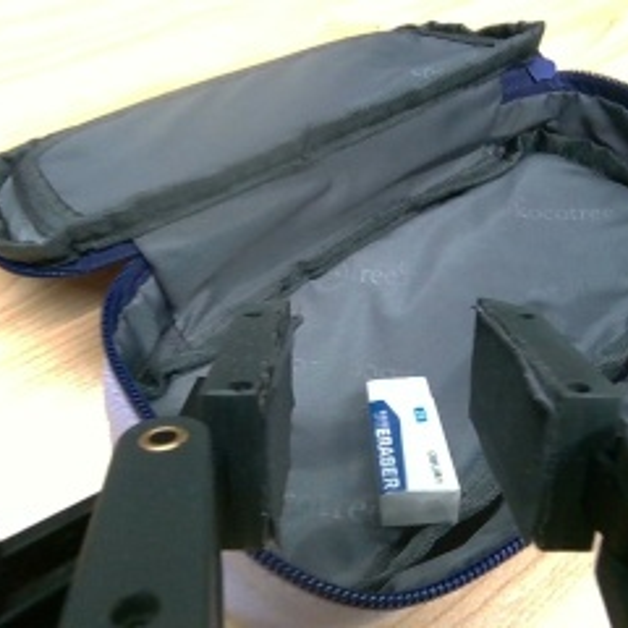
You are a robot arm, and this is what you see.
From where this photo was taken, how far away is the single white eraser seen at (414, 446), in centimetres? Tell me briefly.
The camera sees the single white eraser seen at (414, 446) at a depth of 14.6 centimetres.
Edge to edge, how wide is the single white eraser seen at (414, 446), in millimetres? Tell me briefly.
The true width of the single white eraser seen at (414, 446) is 17 millimetres.
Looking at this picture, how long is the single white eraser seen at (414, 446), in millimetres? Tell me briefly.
The longest visible dimension of the single white eraser seen at (414, 446) is 40 millimetres.
